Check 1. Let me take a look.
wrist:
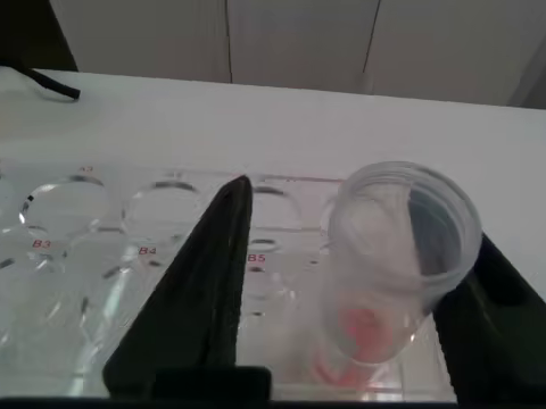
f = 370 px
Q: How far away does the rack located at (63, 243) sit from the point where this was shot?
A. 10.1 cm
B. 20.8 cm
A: B
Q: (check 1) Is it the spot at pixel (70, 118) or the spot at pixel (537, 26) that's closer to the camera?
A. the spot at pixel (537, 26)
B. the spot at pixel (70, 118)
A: B
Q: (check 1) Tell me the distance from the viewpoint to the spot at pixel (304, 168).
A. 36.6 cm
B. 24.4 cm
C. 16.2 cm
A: B
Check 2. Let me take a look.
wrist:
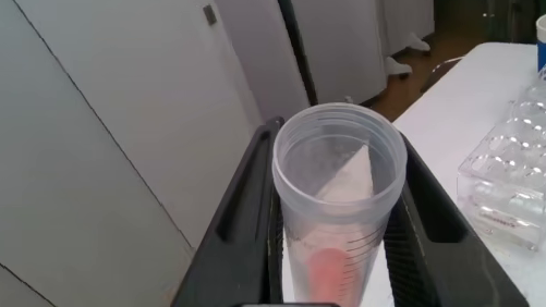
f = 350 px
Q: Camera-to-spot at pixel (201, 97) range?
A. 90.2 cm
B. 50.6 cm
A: A
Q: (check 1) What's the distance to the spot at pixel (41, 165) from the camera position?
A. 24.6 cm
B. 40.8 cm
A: A
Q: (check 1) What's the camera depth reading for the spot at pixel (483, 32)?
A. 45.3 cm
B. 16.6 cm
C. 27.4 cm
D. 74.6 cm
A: D
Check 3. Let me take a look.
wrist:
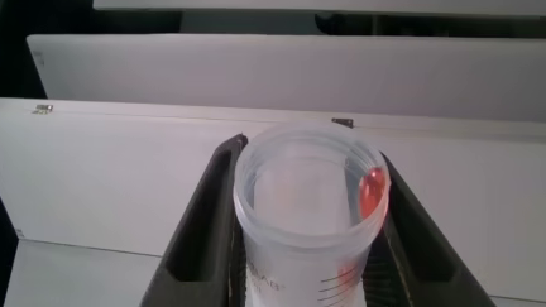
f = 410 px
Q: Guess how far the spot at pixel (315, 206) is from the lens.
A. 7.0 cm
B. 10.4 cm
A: B
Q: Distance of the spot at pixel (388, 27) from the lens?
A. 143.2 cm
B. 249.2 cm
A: A
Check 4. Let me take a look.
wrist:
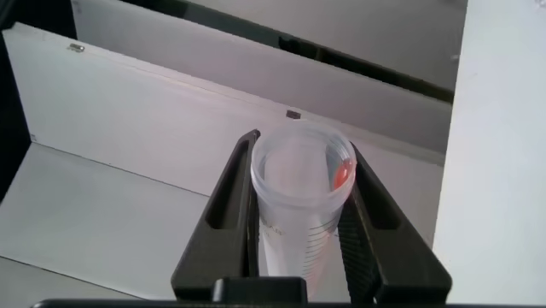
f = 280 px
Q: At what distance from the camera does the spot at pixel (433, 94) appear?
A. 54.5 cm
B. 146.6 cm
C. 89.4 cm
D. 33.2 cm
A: B
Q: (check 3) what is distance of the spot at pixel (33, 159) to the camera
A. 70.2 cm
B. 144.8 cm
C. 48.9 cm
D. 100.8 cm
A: D
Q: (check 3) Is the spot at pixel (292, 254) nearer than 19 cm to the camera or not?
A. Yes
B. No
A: A
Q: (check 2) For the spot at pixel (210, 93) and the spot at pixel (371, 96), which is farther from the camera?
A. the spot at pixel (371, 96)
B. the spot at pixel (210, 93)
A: A
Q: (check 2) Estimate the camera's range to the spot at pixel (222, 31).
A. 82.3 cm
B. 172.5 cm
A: A
